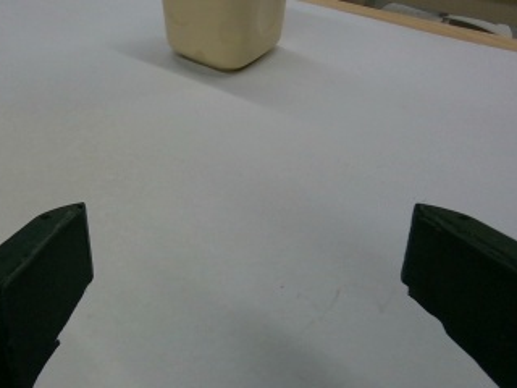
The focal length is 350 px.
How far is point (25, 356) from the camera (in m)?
0.06
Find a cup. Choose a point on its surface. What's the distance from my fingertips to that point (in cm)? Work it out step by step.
Where the fingertips would meet: pixel (242, 214), depth ≈ 11.2 cm
Cup: pixel (223, 29), depth ≈ 25.5 cm
Ahead = object depth − fingertip depth = 25.5 − 11.2 = 14.3 cm
Right of the fingertips ≈ -0.2 cm
Down from the fingertips ≈ -12.6 cm
Total distance = √(ahead² + right² + down²) = √(14.3² + (-0.2)² + (-12.6)²) = 19.1 cm
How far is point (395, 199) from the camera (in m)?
0.19
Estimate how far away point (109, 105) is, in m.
0.26
